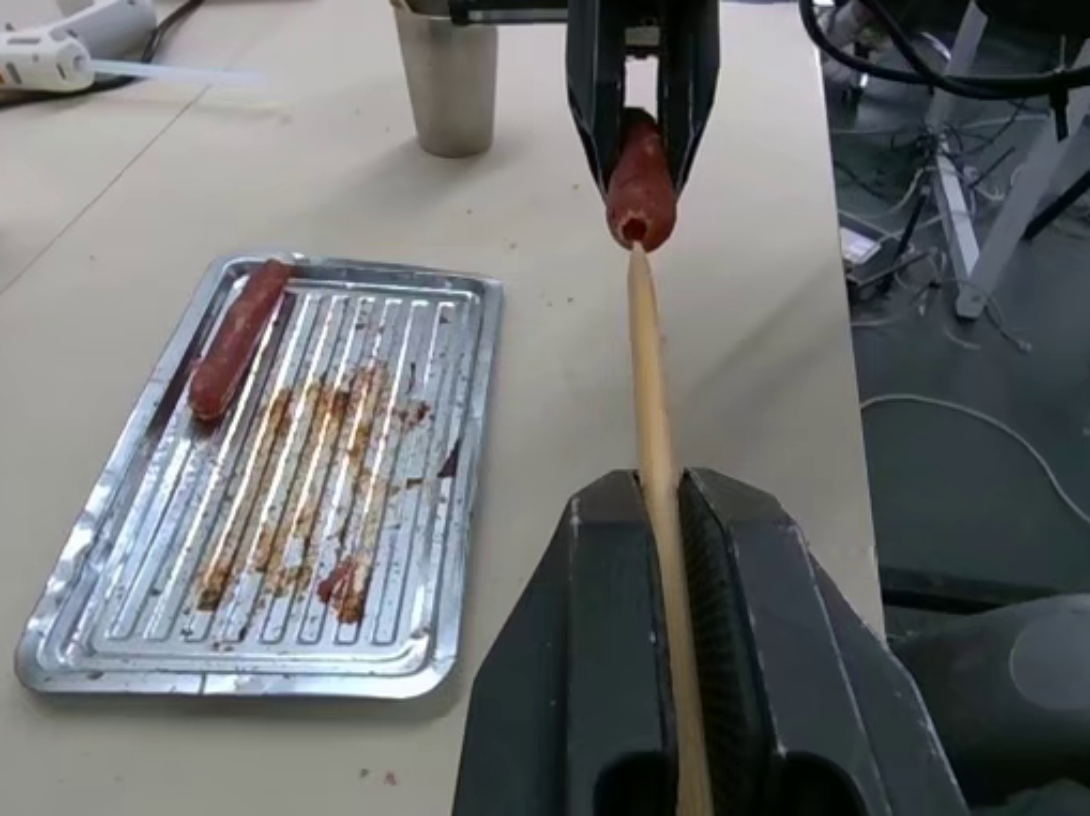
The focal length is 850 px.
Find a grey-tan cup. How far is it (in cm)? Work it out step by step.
Position in the image: (448, 71)
Opposite edges: (408, 74), (495, 60)
Apparent size = sqrt((495 - 408)**2 + (74 - 60)**2) = 88 px
Real size ~ 4.9 cm
Distance = focal length * real size / apparent size = 850 * 4.9 / 88 = 47.3 cm
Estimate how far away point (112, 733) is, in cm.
24.8
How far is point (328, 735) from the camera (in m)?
0.250
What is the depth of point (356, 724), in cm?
25.2
